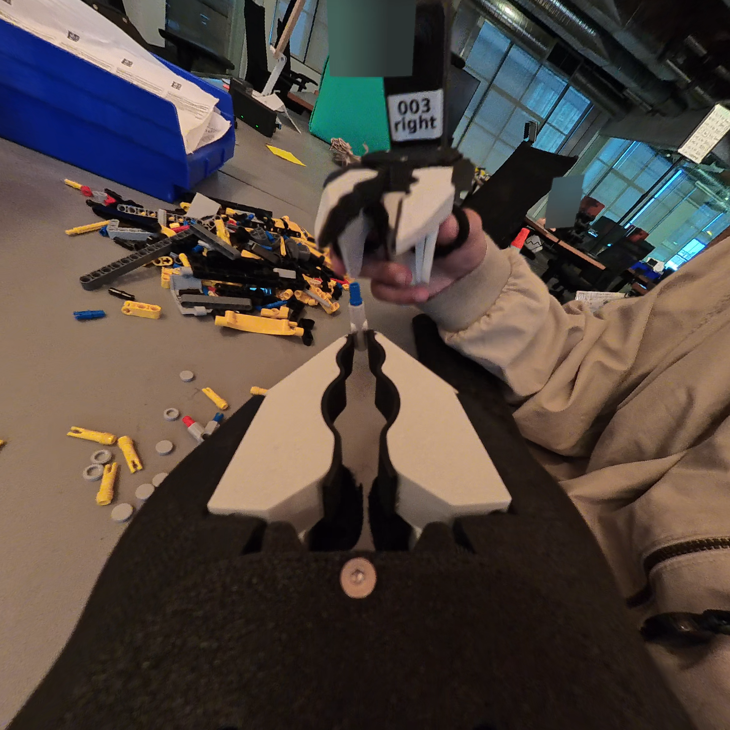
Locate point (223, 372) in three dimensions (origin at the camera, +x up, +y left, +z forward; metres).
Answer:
(-0.005, 0.106, 0.228)

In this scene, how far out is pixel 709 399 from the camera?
0.23 m

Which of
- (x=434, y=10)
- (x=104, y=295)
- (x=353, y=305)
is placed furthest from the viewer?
(x=104, y=295)

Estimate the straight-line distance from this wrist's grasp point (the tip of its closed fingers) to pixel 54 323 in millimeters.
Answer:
207

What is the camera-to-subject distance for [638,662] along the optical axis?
4.4cm

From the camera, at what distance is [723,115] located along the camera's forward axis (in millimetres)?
2347

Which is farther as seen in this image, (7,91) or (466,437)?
(7,91)

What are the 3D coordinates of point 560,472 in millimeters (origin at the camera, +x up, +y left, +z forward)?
(-114, -208, 326)

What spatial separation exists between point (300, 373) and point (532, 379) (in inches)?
12.42

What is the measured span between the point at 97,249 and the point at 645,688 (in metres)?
0.37

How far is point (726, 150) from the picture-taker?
155.46 inches

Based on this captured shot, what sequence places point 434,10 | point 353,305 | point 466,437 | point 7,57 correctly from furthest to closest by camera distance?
point 7,57 → point 434,10 → point 353,305 → point 466,437

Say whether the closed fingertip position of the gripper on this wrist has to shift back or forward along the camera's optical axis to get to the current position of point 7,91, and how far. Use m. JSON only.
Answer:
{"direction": "forward", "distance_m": 0.134}

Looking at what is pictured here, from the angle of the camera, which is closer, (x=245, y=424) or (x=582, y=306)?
(x=245, y=424)

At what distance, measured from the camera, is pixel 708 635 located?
0.573ft

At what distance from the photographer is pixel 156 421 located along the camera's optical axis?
0.601ft

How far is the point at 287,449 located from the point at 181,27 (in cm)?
671.6

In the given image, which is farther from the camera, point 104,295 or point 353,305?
point 104,295

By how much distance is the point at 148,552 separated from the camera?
0.185 ft

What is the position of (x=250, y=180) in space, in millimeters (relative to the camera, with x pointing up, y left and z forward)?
(320, 198, 529)

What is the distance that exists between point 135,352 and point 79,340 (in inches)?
1.24

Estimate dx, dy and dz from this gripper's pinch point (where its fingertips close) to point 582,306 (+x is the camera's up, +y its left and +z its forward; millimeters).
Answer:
(58, -271, 229)

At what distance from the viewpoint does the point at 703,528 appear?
0.662ft

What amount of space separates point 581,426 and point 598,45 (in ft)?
20.41

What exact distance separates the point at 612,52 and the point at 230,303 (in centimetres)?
643.9

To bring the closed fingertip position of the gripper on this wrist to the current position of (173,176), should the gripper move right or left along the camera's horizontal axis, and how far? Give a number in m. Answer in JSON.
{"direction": "left", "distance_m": 0.213}

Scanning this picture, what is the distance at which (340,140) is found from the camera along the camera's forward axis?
1.04 metres
